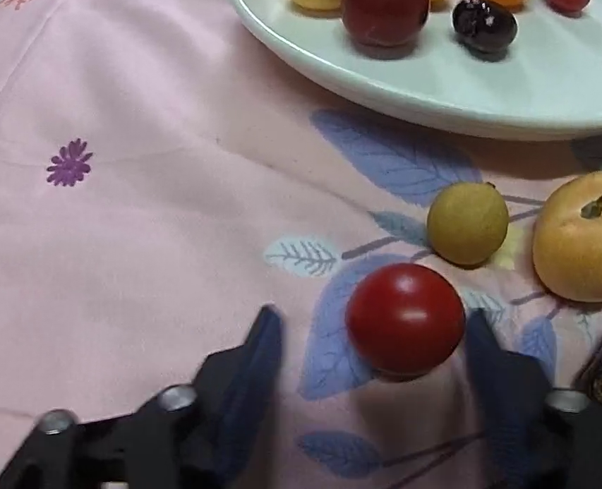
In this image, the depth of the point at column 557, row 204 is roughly 11.8 cm.
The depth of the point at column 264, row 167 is 15.9 cm.
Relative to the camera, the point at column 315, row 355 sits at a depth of 12.3 cm.
